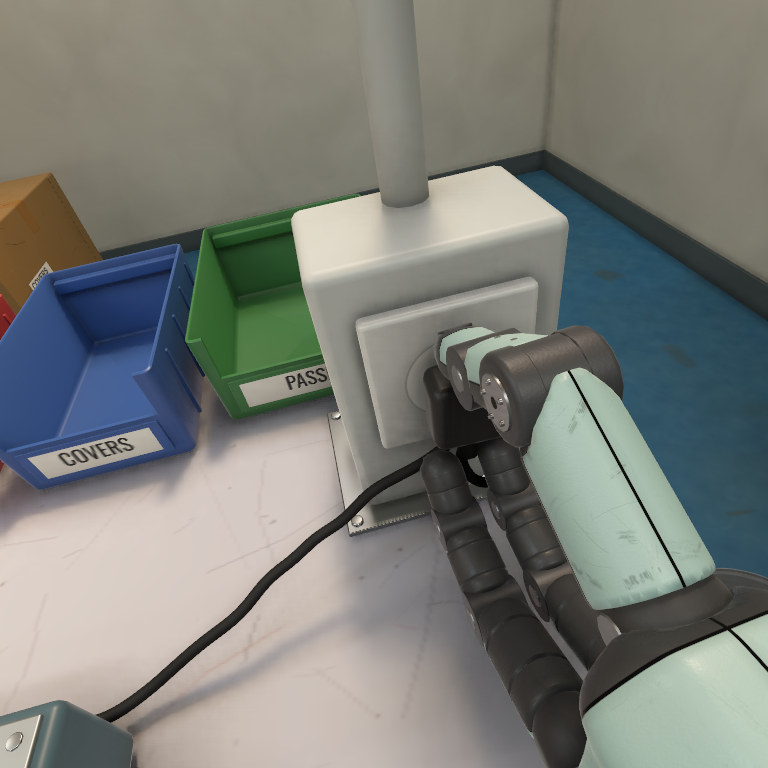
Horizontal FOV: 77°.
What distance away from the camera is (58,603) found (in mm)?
296

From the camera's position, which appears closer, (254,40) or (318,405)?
(318,405)

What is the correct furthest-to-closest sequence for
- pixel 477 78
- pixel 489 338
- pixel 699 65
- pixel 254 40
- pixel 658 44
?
pixel 477 78, pixel 254 40, pixel 658 44, pixel 699 65, pixel 489 338

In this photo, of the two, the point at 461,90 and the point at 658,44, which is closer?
the point at 658,44

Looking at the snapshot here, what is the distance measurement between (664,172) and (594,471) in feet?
6.859

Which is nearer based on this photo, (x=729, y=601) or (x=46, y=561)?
(x=729, y=601)

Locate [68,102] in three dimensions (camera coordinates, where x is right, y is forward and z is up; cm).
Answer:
(-131.6, 201.6, 117.4)

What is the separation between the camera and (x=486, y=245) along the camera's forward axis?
0.206 meters

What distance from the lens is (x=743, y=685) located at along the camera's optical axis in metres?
0.082

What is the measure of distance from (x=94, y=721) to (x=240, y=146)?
2465 millimetres

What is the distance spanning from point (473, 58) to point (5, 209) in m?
2.041

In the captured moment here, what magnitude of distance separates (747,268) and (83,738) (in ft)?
6.278

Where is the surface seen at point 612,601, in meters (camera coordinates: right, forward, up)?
(0.050, 0.105, -0.047)

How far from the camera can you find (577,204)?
2.262 metres

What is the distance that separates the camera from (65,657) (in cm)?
27.0

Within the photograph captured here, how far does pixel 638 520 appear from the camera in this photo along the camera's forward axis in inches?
4.11

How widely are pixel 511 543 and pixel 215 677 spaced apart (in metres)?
0.168

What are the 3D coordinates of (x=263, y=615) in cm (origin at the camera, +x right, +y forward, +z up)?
(-6.8, 27.2, -13.0)

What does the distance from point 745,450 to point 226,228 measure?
4.207ft

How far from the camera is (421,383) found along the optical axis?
0.236 meters

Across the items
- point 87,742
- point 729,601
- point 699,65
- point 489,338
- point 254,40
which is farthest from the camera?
point 254,40

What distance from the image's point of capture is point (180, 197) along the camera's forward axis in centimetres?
234.2

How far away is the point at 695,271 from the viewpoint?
1732mm
